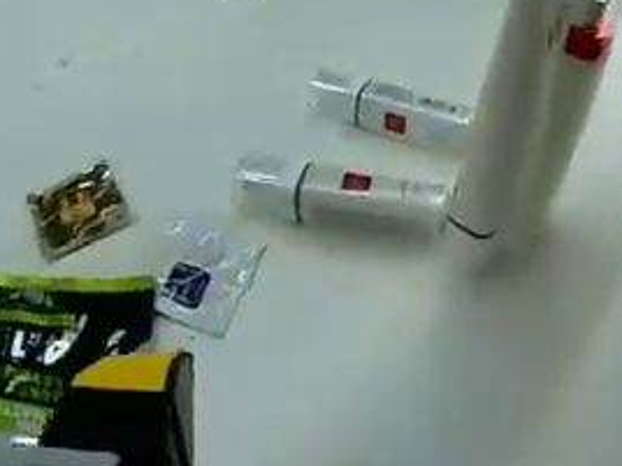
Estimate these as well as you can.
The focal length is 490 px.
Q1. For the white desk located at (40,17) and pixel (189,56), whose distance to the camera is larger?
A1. The white desk located at (40,17).

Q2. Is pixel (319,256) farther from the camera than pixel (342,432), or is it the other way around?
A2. Pixel (319,256).

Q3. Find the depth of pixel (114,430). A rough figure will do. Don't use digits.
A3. Eight centimetres.

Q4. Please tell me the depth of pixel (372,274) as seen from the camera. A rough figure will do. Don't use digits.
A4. Twenty-six centimetres.

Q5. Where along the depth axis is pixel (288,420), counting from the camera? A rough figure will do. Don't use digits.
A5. Twenty-one centimetres.

